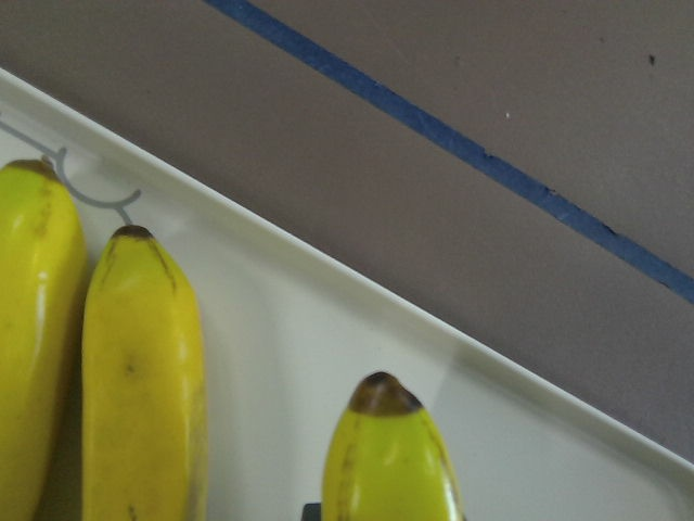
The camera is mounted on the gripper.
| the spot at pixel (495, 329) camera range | 7.9 inches |
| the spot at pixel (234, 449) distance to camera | 6.9 inches |
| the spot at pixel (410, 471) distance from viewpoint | 4.2 inches |
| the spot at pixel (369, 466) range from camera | 4.2 inches |
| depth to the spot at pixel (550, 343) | 8.0 inches |
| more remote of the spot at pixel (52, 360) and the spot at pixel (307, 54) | the spot at pixel (307, 54) |
